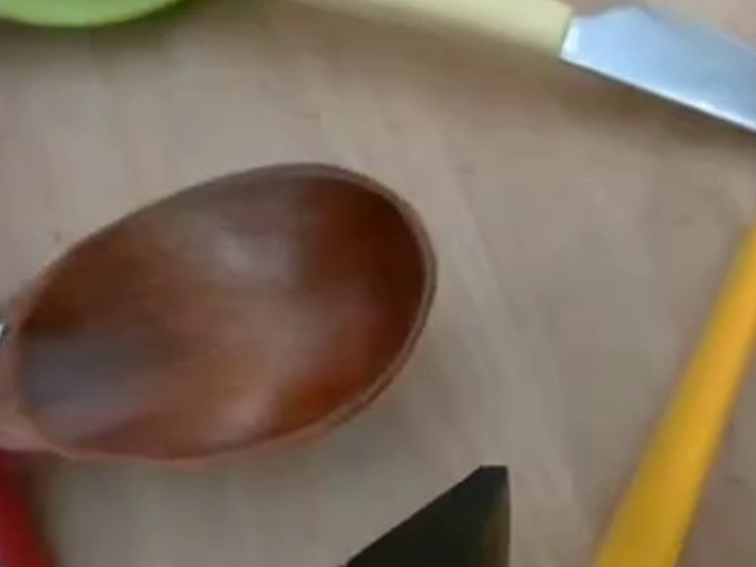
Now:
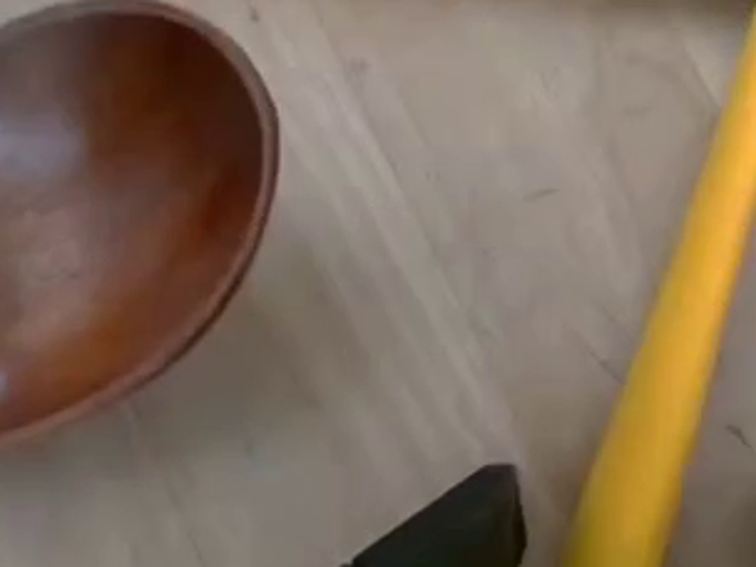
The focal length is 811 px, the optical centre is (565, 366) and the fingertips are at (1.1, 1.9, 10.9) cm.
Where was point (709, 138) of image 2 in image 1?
[739, 243]
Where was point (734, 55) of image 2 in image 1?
out of view
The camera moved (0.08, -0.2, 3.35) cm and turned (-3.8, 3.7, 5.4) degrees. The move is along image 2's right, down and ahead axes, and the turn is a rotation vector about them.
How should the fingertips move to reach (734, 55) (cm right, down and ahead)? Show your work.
Same point in image 1: out of view, so can't triangulate
Depth by eye ≈ 11.0 cm
Right of the camera = (x − centre x) × depth ÷ focal length = (734 − 565) × 11.0 ÷ 811 = 2.3 cm
Down from the camera = (y − centre y) × depth ÷ focal length = (55 − 366) × 11.0 ÷ 811 = -4.2 cm
From the fingertips = (right, down, depth) − fingertips = (2.3, -4.2, 11.0) − (1.1, 1.9, 10.9) = (1.2, -6.1, 0.1) cm
Would closing now pinch that exact spot? no
